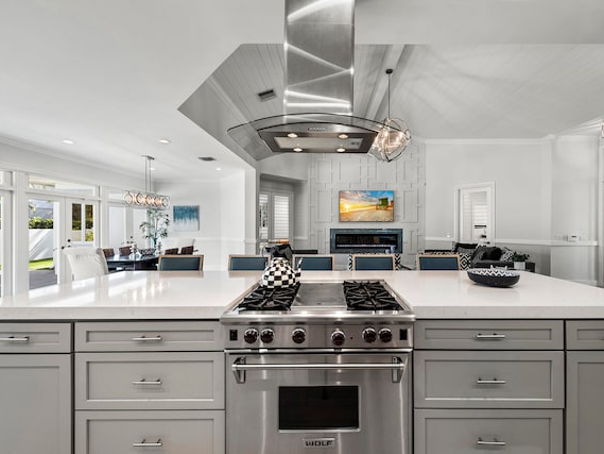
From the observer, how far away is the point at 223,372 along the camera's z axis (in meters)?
1.35

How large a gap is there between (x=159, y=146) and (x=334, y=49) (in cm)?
366

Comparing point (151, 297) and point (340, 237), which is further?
point (340, 237)

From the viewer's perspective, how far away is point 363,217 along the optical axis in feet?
24.5

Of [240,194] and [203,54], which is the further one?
[240,194]

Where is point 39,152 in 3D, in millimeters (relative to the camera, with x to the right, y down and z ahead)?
(-3978, -1128, 4641)

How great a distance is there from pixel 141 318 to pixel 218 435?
62 cm

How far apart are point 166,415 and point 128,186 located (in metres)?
6.68

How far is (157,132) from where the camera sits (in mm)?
3754

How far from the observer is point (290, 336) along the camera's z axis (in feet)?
4.27

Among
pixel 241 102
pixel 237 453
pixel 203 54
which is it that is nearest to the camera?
pixel 237 453

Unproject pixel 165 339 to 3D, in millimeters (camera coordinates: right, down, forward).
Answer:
(-616, 508, 1366)

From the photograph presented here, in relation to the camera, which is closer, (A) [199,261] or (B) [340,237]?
(A) [199,261]

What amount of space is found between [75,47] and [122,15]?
58cm

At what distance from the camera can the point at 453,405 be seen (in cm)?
135

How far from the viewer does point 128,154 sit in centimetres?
506

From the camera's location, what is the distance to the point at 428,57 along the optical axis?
4.30 m

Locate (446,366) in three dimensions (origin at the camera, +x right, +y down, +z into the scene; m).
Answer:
(0.66, 0.63, 1.35)

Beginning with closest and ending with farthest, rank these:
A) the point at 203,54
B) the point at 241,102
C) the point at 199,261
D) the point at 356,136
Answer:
the point at 356,136 → the point at 203,54 → the point at 199,261 → the point at 241,102

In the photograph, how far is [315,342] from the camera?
130 cm

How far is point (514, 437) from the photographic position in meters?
1.33

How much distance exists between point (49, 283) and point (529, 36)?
23.9 ft

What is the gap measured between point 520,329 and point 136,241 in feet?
26.2
